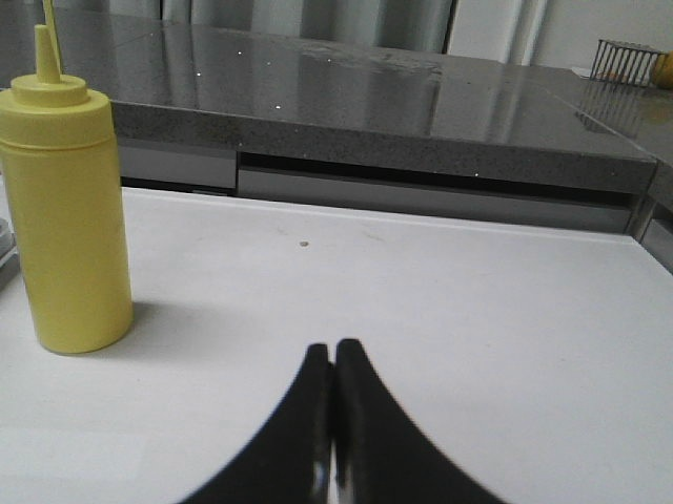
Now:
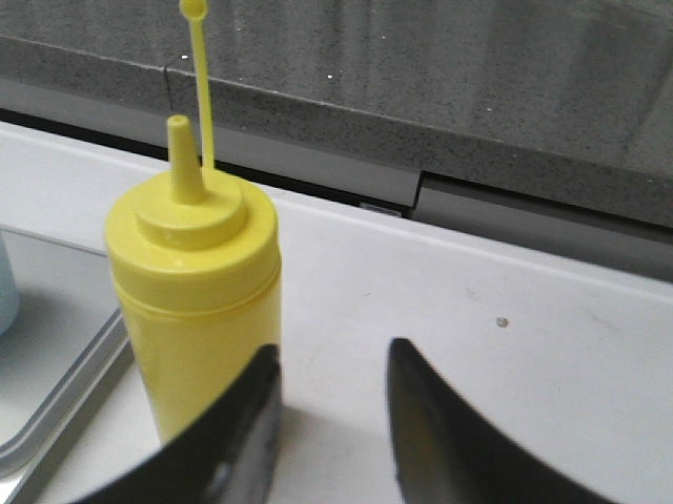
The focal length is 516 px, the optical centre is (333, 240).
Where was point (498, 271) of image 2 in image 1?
[302, 218]
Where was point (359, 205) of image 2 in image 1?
[191, 191]
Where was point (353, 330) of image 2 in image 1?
[190, 258]
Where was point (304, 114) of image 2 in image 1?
[135, 116]
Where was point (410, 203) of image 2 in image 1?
[232, 185]
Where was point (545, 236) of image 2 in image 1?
[333, 195]
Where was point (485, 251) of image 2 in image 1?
[292, 209]
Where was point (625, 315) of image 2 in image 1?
[389, 233]
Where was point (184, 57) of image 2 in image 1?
hidden
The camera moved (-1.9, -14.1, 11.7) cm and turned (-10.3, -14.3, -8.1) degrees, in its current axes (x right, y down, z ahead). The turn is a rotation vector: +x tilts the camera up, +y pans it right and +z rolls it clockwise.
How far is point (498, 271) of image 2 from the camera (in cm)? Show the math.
Match in image 1: (302, 218)
Lens distortion: small
Without the rotation = (302, 218) rotated by (10.3, 14.3, 8.1) degrees = (443, 127)
Shift in y = 127 - 271 = -144 px
Pixels from centre = 127 - 240 = -113 px
Depth = (focal length * move down - pixels from centre * move ahead) / shift = (516 * (-14.1) - (-113) * 11.7) / (-144) = (-7275.6 - (-1322.1)) / (-144) = -5953.5 / (-144) = 41.3 cm
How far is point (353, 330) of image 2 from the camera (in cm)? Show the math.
Match in image 1: (190, 258)
Lens distortion: small
Without the rotation = (190, 258) rotated by (10.3, 14.3, 8.1) degrees = (327, 155)
Shift in y = 155 - 330 = -175 px
Pixels from centre = 155 - 240 = -85 px
Depth = (focal length * move down - pixels from centre * move ahead) / shift = (516 * (-14.1) - (-85) * 11.7) / (-175) = (-7275.6 - (-994.5)) / (-175) = -6281.1 / (-175) = 35.9 cm
